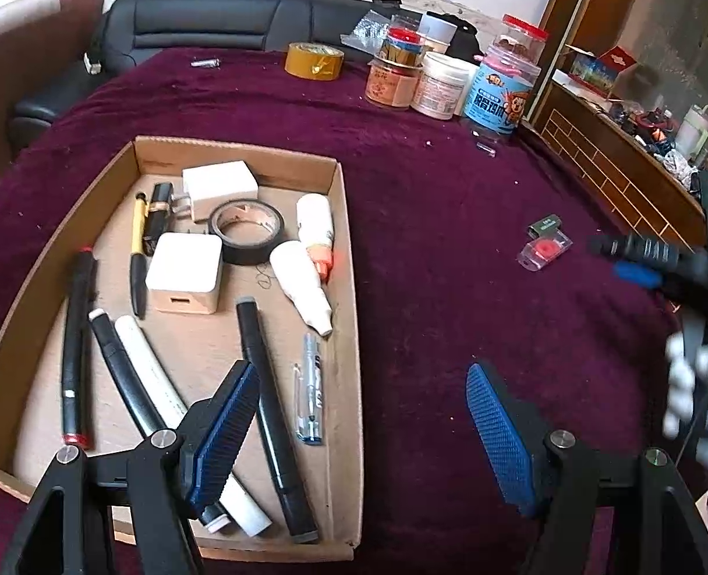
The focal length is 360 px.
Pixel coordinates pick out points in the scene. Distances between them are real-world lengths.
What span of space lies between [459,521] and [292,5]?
5.400 ft

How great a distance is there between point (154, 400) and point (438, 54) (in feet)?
2.102

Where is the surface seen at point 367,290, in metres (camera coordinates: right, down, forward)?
(0.010, 0.002, 0.265)

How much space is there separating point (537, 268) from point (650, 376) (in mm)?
184

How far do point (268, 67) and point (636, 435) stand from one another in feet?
2.526

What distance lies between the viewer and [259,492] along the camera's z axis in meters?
0.156

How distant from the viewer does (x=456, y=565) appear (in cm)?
14.7

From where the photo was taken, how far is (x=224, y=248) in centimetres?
23.7

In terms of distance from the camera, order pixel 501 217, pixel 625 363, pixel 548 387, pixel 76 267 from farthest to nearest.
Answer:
1. pixel 501 217
2. pixel 625 363
3. pixel 548 387
4. pixel 76 267

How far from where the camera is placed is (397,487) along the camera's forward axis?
17.4 centimetres

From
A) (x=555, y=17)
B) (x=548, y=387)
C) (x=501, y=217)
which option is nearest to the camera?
(x=548, y=387)

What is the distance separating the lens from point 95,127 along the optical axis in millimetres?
324

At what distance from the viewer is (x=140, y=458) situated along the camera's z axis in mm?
65

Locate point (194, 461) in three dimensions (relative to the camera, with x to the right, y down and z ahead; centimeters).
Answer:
(-3.6, 4.0, 6.8)

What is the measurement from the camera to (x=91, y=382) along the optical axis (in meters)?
0.162

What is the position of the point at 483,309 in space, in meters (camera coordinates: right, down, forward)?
(0.107, 0.019, 0.282)

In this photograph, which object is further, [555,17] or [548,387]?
[555,17]

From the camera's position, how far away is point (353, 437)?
160 millimetres

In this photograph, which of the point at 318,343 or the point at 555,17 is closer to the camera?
the point at 318,343

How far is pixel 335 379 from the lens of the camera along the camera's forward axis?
200 mm

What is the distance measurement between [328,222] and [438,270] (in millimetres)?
104

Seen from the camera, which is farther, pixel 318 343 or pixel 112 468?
pixel 318 343

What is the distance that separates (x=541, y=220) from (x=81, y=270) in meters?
0.471
